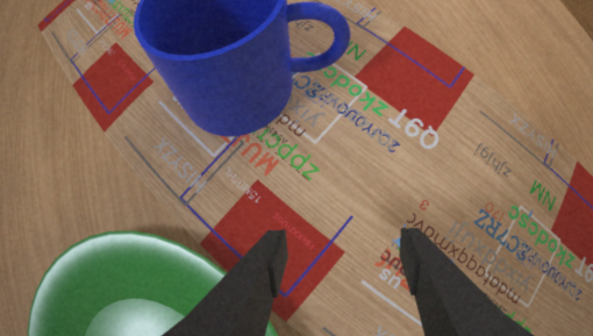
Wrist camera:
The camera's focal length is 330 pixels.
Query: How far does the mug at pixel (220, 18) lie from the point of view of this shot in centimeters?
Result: 21.4
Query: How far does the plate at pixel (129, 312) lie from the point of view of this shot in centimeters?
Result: 18.2
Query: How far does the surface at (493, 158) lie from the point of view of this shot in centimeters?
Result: 20.6
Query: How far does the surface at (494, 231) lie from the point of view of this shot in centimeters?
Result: 19.1
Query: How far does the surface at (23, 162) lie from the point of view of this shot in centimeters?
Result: 22.3
